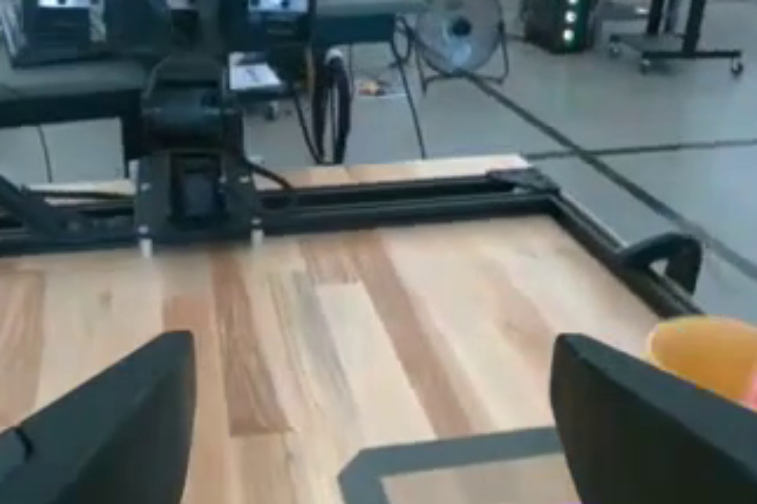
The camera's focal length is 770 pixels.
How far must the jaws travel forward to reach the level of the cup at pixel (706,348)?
27.6 cm
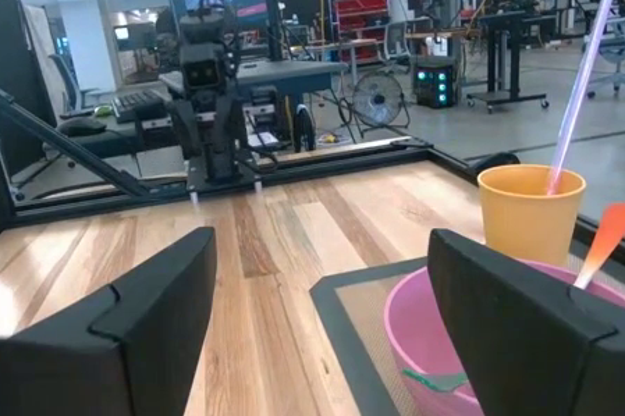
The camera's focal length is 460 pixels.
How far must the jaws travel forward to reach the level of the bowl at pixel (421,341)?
15.7 cm
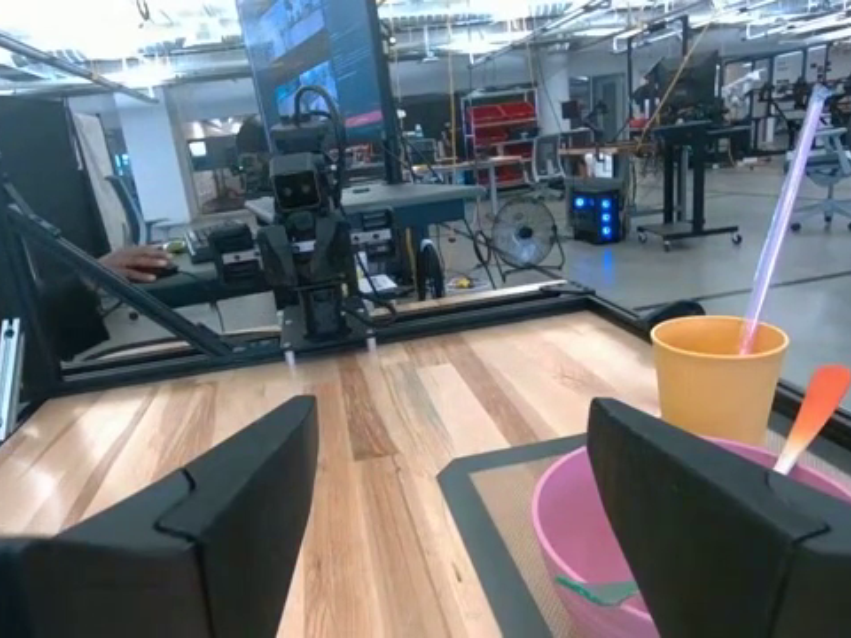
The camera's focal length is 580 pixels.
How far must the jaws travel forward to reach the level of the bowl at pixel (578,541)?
15.7 cm
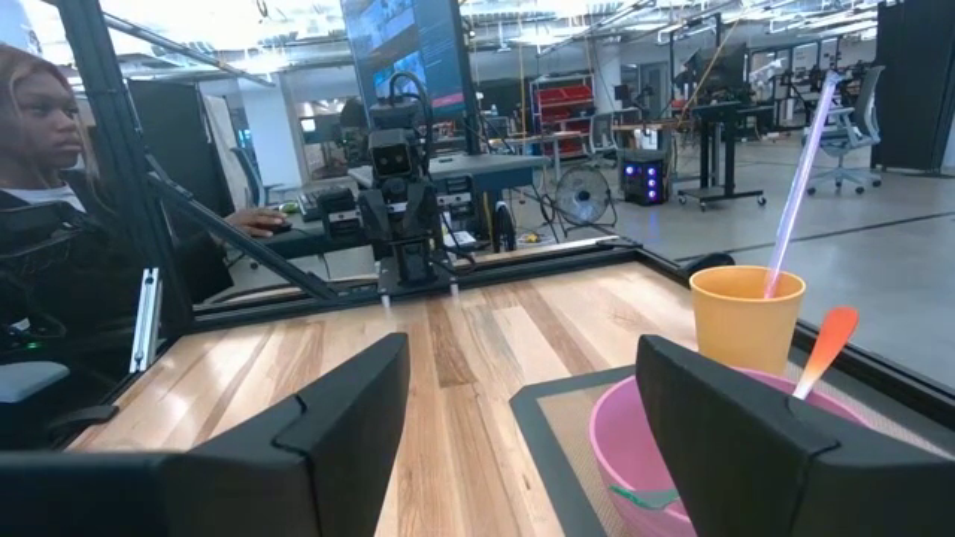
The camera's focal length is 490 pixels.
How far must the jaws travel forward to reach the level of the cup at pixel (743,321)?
23.2 cm
